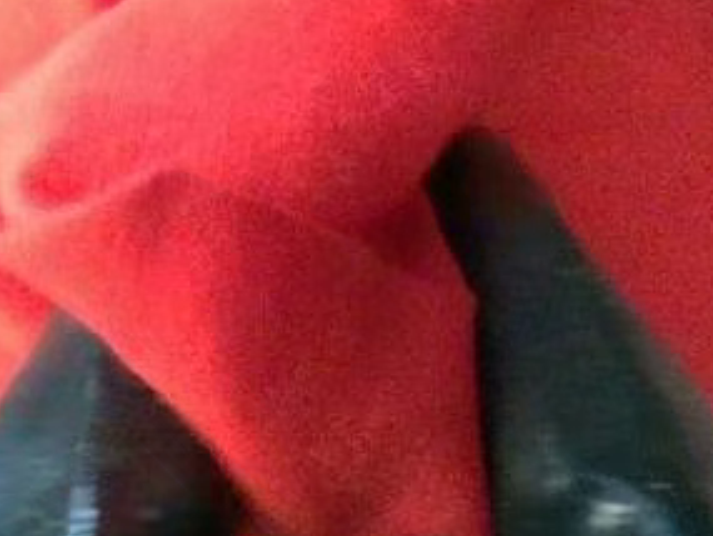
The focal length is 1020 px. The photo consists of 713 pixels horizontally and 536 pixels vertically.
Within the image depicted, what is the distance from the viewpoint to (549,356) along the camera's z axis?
0.199 ft

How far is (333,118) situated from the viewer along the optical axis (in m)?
0.063

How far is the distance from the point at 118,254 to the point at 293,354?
0.038 feet

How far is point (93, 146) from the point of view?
0.196ft

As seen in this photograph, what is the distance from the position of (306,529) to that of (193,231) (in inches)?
0.74

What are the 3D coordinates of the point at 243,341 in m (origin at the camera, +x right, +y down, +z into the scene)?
(-0.006, 0.004, 0.057)

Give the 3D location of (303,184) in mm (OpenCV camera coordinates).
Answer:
(-3, -5, 60)

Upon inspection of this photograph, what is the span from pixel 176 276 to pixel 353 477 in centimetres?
1.6

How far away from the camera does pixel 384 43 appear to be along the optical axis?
2.60 inches

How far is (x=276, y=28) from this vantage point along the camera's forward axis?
6.4 centimetres

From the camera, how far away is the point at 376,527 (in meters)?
0.061

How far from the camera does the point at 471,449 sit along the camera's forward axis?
0.063 metres

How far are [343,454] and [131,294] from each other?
15mm

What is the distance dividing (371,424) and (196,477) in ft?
0.035

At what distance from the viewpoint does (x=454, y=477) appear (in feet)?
0.204

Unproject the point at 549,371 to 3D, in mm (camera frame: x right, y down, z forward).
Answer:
(11, 6, 60)

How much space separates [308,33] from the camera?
64 mm
